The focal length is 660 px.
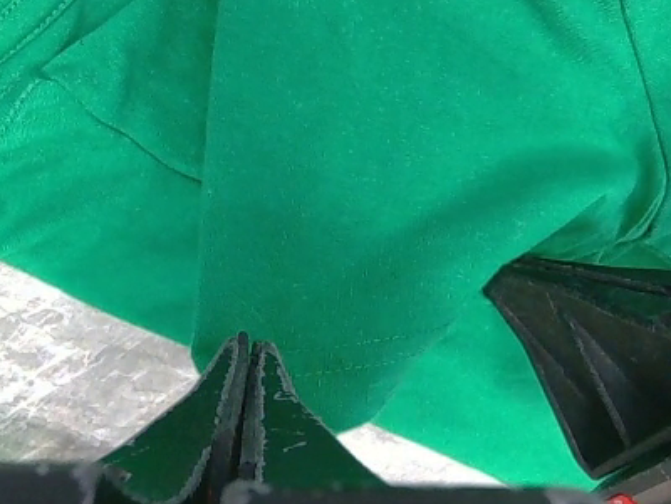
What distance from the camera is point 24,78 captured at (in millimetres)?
172

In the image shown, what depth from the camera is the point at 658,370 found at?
0.196 meters

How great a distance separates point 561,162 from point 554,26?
42mm

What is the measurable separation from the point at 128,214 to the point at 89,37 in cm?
5.4

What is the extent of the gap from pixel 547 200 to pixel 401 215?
50 mm

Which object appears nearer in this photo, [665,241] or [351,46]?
[351,46]

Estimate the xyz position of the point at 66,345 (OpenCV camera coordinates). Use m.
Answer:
(-0.098, 0.034, 0.231)

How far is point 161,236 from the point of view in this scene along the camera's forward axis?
20.9 cm

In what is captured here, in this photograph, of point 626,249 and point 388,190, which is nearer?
point 388,190

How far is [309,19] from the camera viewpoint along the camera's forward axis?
0.583 feet

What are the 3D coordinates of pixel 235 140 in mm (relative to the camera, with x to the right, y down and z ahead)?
(-27, -30, 177)

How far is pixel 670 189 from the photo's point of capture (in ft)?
0.781

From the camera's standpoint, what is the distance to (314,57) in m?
0.181

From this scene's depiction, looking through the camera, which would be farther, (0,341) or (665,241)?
(665,241)

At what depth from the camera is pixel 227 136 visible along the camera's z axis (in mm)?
176

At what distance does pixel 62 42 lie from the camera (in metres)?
0.175

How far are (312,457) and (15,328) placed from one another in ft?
0.588
